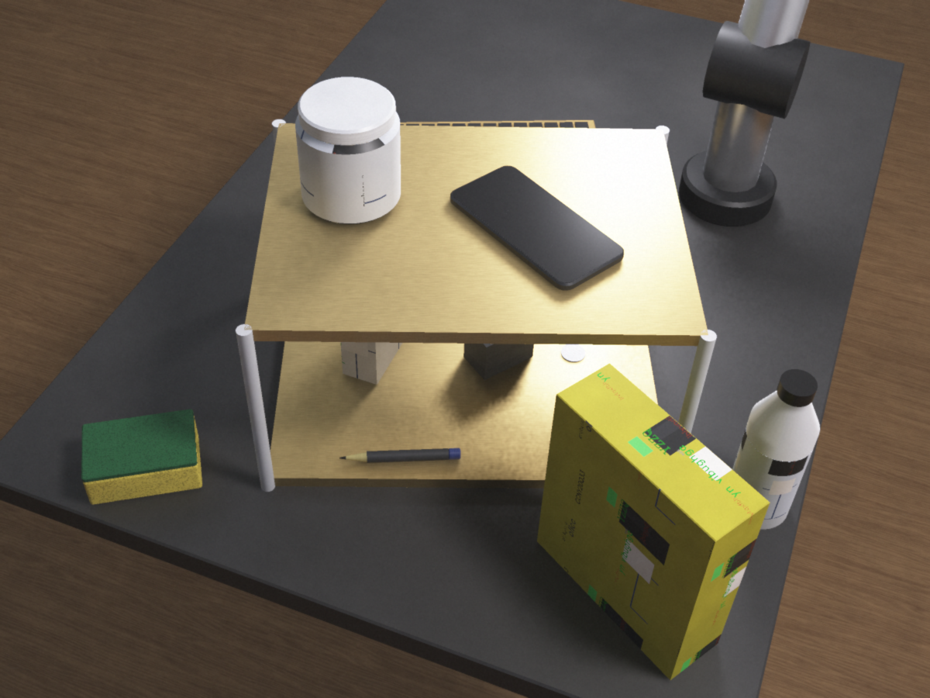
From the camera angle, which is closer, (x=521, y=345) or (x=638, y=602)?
(x=638, y=602)

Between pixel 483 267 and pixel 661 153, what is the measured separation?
236mm

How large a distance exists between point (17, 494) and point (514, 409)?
0.463m

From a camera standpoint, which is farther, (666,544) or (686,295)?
(686,295)

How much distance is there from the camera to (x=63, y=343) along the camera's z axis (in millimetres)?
2209

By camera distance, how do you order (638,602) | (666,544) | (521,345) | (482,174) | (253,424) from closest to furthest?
(666,544) < (638,602) < (253,424) < (482,174) < (521,345)

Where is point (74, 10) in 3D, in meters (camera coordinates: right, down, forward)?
(-1.035, -0.896, 3.047)

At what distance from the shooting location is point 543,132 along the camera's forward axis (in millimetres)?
1096

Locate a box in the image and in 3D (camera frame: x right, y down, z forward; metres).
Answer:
(645, 518), at (0.133, 0.124, 0.845)

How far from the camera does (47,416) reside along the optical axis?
3.597 feet

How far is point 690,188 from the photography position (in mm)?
1317

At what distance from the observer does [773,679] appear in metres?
1.763

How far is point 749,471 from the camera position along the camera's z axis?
3.245ft

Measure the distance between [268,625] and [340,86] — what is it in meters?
1.081

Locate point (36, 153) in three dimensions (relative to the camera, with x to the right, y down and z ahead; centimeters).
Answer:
(-97.4, -44.5, 261.7)

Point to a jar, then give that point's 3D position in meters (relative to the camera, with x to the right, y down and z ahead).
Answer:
(349, 150), at (-0.094, -0.161, 0.934)

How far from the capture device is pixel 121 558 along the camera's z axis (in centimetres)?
188.0

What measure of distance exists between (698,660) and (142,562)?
1182 millimetres

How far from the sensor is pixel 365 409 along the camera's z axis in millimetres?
1099
